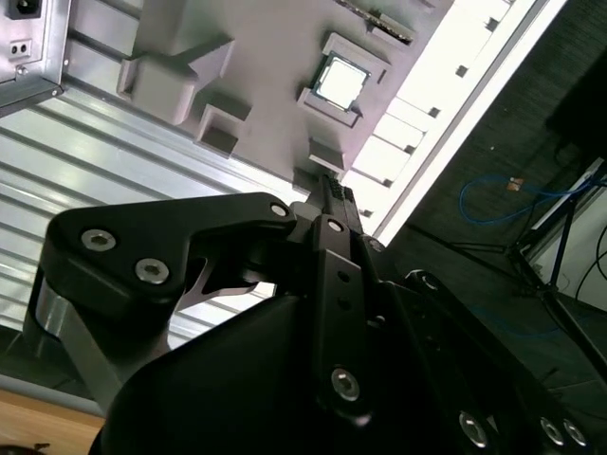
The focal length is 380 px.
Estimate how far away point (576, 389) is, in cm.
186.6
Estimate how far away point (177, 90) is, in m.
0.20
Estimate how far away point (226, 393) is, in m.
0.06
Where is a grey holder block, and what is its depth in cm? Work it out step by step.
Pixel: (161, 84)
Edge pixels: (173, 56), (184, 120)
Span in the image = sqrt((184 - 173)^2 + (120 - 56)^2) = 65 px
Actual span: about 3.3 cm
Depth = focal length * actual span / span in the image = 380 * 3.3 / 65 = 19.3 cm
